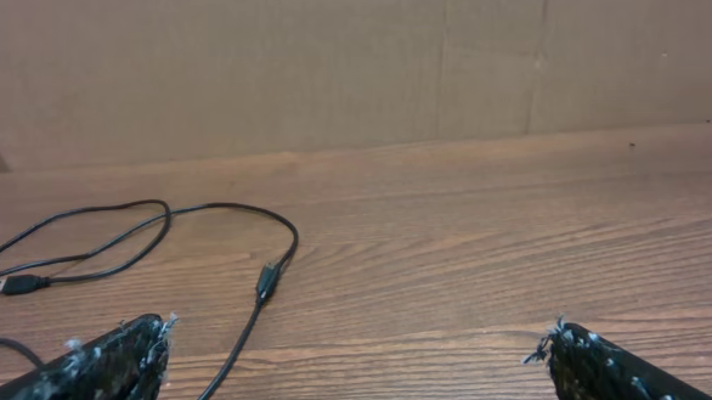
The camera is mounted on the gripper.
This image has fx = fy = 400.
Should the TCP slide left or right to align with the small plug at x=16, y=285? Answer: Left
Robot, how far forward along the approach axis is the small plug at x=16, y=285 from your fingertips? Answer: 21.9 cm
